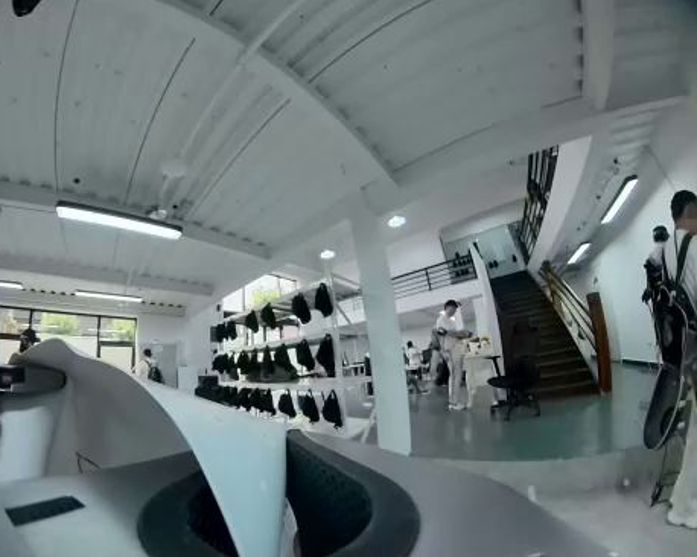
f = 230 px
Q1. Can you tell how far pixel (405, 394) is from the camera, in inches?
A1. I'd say 74.2 in.

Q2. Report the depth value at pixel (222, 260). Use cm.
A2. Around 324.6 cm.

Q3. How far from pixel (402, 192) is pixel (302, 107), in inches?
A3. Around 45.8 in, point to point.

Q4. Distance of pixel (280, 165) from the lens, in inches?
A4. Pixel (280, 165) sits about 75.6 in away.

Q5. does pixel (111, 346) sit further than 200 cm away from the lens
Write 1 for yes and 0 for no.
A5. 1

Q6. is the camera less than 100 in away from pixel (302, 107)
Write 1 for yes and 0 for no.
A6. 1

